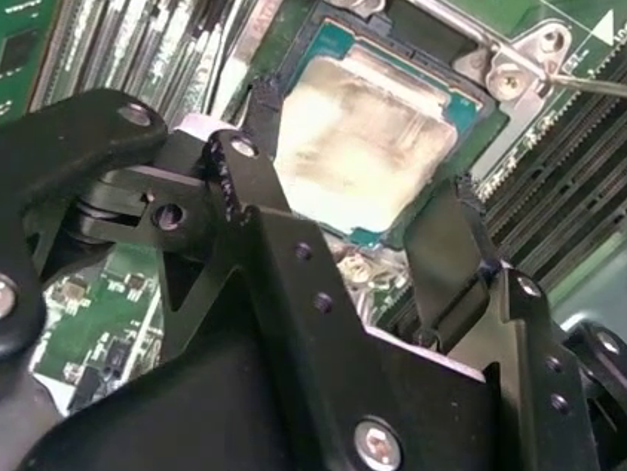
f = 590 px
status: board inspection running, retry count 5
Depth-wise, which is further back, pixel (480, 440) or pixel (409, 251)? Pixel (409, 251)
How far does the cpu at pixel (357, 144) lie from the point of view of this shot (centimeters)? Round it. 15cm
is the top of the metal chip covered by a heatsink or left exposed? it's left exposed, with no heatsink on it.
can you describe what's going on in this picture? a black robotic gripper is reaching over a green circuit board with a processor in a socket. there are long dark slots on the right side and metal clips and screws around the socket.
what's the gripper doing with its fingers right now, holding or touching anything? its fingers are on either side of the silvery processor, but it's not clear if they're actually touching it.
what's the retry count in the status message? it's 5
